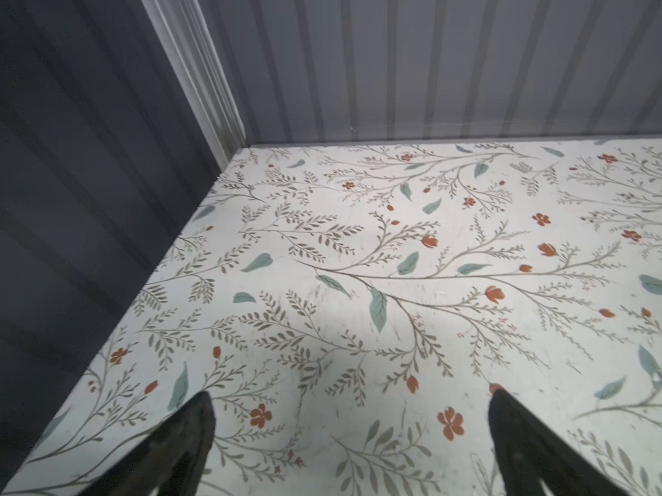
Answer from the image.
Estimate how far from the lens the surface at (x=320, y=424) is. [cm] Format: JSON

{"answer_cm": 18.8}

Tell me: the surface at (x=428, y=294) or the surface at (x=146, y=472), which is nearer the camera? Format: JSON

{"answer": "surface at (x=146, y=472)"}

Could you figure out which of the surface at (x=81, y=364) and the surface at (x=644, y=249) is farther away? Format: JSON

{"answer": "surface at (x=81, y=364)"}

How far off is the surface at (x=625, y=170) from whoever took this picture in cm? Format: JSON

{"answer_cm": 29.7}

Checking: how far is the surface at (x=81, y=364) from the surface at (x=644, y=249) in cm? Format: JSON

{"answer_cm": 53.2}

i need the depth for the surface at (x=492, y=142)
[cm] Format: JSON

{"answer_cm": 36.6}

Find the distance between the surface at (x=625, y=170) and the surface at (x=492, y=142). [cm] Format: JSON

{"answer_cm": 14.5}

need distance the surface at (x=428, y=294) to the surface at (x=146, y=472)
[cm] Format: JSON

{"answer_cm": 21.1}

